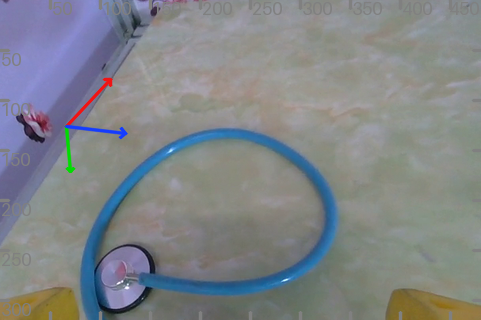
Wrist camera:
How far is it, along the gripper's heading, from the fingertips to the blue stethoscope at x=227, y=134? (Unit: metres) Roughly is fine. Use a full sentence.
The approach-axis offset between the TCP and the blue stethoscope at x=227, y=134 is 0.19 metres.

